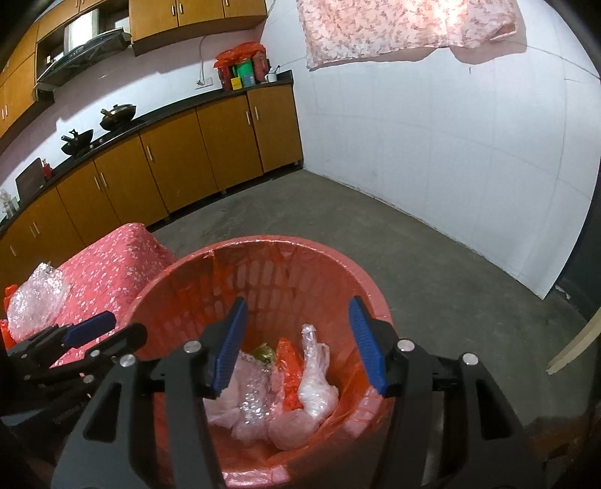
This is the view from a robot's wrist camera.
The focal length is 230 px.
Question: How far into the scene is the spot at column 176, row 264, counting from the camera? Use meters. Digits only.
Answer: 0.269

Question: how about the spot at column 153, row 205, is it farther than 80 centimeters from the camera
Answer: Yes

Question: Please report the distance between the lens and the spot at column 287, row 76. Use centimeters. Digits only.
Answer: 144.7

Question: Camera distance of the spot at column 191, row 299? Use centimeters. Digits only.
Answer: 28.7

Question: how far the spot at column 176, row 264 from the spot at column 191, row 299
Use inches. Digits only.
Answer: 2.2

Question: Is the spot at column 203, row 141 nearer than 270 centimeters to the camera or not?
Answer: Yes

